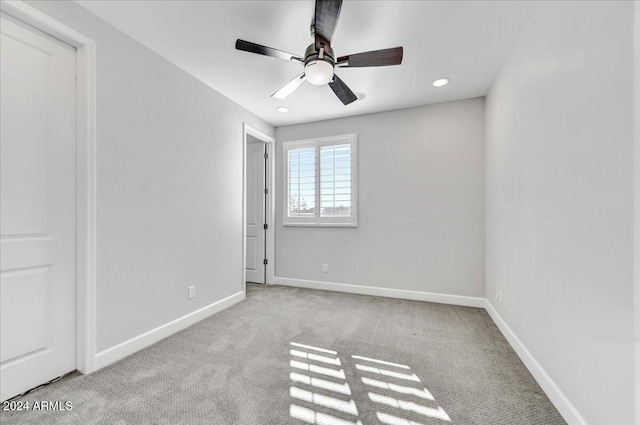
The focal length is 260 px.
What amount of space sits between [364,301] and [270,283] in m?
1.62

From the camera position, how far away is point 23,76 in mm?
1626

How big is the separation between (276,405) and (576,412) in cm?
158

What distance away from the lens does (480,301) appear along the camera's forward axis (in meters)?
3.25

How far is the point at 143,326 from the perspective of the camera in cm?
225

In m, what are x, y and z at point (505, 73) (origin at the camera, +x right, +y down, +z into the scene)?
(1.74, -1.30, 2.48)

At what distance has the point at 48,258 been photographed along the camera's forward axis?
68.3 inches

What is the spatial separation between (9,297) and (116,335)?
2.28ft

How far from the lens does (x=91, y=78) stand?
1878mm

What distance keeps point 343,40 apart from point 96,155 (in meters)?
2.08

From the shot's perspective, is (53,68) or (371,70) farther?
(371,70)

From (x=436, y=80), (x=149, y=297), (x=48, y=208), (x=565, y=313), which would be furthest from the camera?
(x=436, y=80)

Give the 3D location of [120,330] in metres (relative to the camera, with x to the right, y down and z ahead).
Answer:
(-1.56, 0.92, 2.07)

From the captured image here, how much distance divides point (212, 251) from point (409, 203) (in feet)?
8.41

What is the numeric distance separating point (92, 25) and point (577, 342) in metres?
3.58

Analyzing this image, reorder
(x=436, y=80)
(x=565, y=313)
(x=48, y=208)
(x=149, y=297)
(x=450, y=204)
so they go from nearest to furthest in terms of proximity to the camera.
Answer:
(x=565, y=313) → (x=48, y=208) → (x=149, y=297) → (x=436, y=80) → (x=450, y=204)

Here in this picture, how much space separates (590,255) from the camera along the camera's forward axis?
48.6 inches

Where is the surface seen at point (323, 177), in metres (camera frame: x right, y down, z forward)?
(0.05, -0.53, 4.02)

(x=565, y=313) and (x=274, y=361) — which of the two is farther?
(x=274, y=361)

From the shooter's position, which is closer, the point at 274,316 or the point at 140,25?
the point at 140,25

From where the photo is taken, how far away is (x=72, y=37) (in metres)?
1.78

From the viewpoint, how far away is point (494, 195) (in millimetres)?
2826

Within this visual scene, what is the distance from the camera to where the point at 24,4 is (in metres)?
1.56
